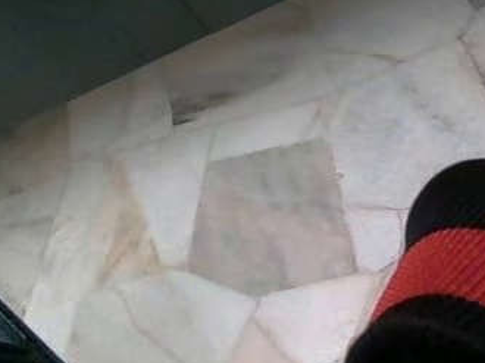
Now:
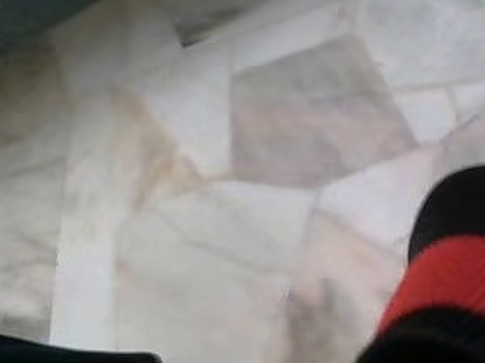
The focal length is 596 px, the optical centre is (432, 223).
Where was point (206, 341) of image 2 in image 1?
out of view
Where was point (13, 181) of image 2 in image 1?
[6, 233]
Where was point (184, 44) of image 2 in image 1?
[175, 122]
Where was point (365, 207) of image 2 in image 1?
[296, 326]
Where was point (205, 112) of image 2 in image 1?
[177, 196]
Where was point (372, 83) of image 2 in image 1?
[330, 194]
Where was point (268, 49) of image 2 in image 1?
[245, 141]
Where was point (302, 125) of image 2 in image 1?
[258, 227]
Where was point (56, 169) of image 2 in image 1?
[43, 229]
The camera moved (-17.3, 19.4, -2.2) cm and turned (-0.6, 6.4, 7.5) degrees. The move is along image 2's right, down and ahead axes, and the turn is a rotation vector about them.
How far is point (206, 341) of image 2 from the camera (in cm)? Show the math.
In image 1: out of view, so can't triangulate
Estimated depth ≈ 84.0 cm
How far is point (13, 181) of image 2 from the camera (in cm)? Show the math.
In image 1: (6, 233)
Lens distortion: small
With the camera's turn undone = (6, 233) rotated by (0.6, -6.4, -7.5) degrees = (-98, 293)
Parallax in y = 293 - 181 = 112 px
Pixels from centre = 293 - 223 = 70 px
Depth = (focal length · move down - pixels from centre · move ahead) / parallax = (596 · 19.4 - 70 · (-2.2)) / 112 = (11562.4 - (-154)) / 112 = 11716.4 / 112 = 104.6 cm
